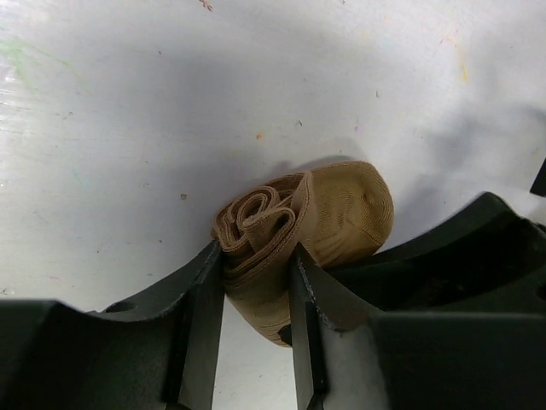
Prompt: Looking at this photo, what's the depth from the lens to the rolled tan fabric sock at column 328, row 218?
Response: 17.7 centimetres

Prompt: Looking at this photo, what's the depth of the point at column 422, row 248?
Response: 17.6 centimetres

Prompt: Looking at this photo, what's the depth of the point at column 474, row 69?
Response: 20.6 centimetres

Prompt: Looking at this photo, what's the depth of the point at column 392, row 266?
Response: 17.7 centimetres

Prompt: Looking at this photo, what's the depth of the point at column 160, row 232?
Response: 14.8 centimetres

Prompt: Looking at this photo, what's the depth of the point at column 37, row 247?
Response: 12.5 centimetres

